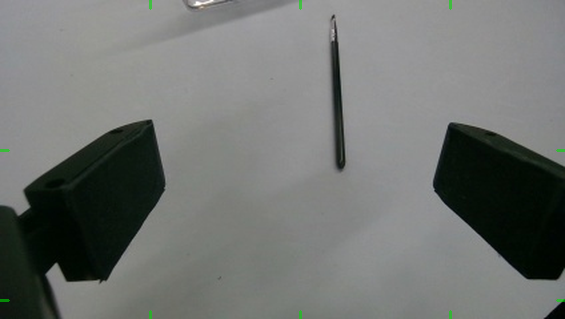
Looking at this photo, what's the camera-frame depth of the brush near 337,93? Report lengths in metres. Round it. 0.21 m
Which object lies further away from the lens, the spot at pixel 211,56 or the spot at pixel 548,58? The spot at pixel 548,58
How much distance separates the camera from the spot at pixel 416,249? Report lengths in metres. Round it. 0.16 m
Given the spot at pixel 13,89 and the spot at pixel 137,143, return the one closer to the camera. The spot at pixel 137,143
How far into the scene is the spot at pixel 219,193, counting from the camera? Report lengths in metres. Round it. 0.16 m
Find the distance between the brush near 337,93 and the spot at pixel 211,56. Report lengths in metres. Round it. 0.10 m
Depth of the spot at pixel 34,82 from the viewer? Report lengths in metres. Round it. 0.19 m
